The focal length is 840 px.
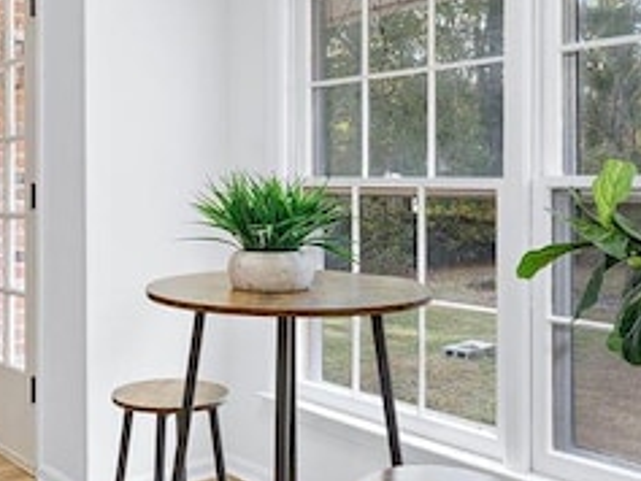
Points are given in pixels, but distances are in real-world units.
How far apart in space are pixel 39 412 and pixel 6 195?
96cm

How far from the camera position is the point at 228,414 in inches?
135

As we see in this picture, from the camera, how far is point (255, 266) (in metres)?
1.82

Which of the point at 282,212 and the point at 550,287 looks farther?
the point at 550,287

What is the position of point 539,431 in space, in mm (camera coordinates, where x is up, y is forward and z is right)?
(-531, 2458, 599)

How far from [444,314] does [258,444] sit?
3.37 feet

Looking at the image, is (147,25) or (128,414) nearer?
(128,414)

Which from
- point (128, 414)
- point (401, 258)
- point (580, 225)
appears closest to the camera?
point (580, 225)

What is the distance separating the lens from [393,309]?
1.71 m

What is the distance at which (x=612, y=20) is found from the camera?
2326mm

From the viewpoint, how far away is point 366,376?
9.97 ft

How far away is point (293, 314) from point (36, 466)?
2120mm

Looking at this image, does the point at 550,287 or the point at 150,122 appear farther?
the point at 150,122

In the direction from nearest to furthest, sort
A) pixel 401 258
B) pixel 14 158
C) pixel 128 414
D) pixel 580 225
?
pixel 580 225 → pixel 128 414 → pixel 401 258 → pixel 14 158

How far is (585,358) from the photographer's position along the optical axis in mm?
2422

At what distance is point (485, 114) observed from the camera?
260 cm

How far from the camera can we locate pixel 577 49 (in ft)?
7.80

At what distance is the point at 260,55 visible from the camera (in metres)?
3.24

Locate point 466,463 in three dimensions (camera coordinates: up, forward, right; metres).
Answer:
(-0.66, 2.57, 0.42)

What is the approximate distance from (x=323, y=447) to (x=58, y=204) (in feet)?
4.41

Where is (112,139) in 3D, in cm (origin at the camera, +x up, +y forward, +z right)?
(37, 302, -77)

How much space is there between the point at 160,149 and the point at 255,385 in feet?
3.25

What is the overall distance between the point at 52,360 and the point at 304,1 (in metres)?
1.69
